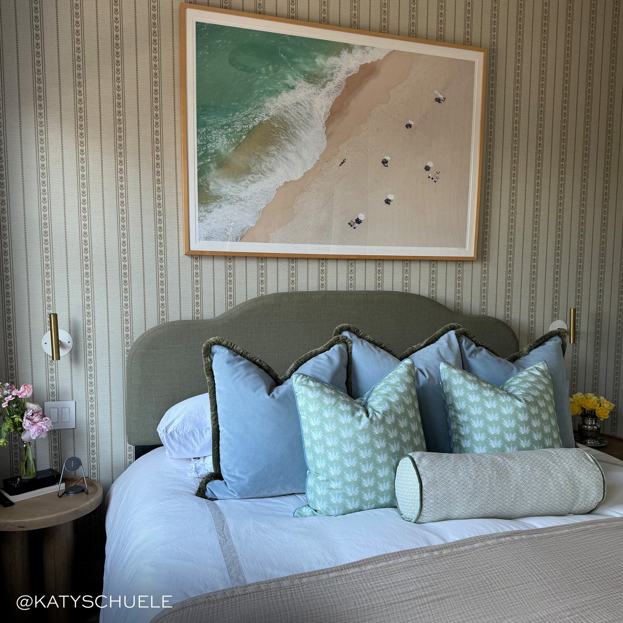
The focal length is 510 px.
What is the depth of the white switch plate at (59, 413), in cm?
197.9
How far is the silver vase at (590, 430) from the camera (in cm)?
239.1
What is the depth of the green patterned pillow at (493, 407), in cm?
158.3
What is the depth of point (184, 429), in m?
1.805
